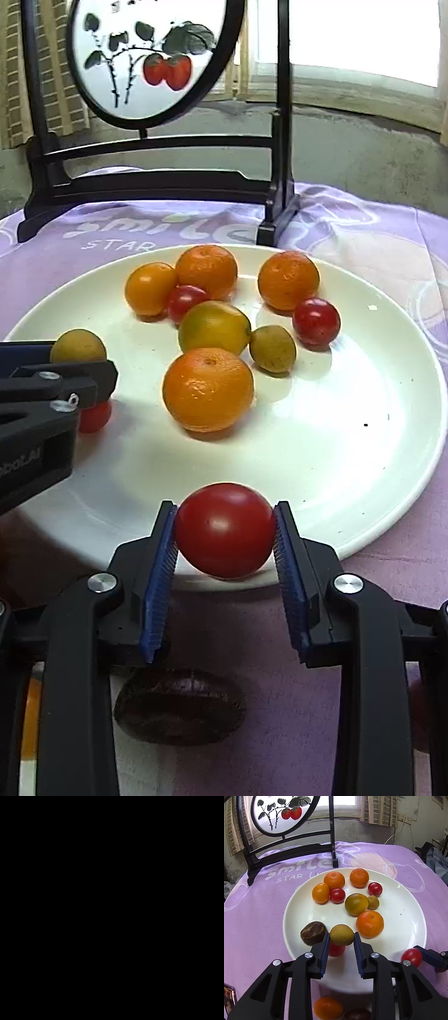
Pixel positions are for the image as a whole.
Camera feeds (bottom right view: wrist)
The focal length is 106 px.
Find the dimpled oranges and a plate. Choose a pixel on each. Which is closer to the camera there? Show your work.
Dimpled oranges: pixel (369, 924), depth: about 14.8 cm
Plate: pixel (408, 899), depth: about 19.8 cm
Comparison: 14.8 < 19.8
Closer: dimpled oranges
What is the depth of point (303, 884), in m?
0.208
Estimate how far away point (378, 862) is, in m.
0.318
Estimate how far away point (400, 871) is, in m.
0.294
